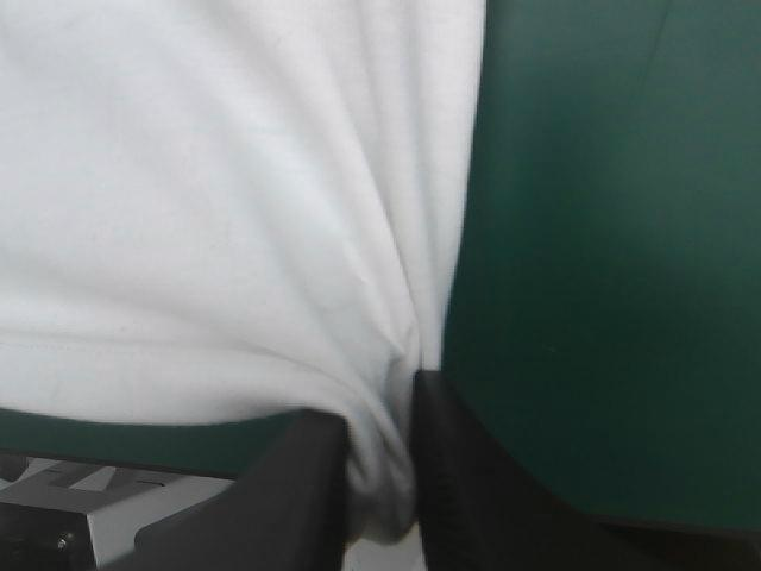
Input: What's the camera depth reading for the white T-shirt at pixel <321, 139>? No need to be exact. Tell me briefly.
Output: 0.14 meters or so.
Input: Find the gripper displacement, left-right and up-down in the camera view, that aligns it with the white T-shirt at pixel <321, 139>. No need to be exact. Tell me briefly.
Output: Adjust 0.02 meters to the left and 0.05 meters up.
